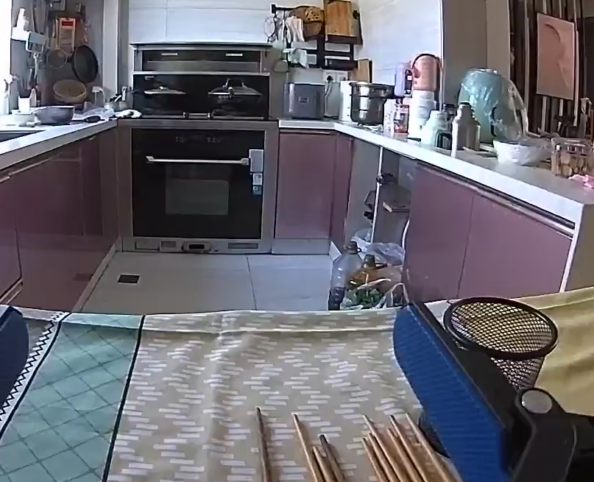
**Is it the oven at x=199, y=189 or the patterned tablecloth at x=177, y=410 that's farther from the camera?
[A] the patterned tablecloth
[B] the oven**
B

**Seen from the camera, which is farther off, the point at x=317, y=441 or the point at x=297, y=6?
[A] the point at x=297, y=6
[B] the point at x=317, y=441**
A

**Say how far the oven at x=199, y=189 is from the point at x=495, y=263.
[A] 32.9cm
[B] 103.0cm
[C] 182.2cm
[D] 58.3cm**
C

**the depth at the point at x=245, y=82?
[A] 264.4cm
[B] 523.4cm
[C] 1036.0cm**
A

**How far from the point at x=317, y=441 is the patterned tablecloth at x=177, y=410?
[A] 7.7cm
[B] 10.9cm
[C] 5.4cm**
B

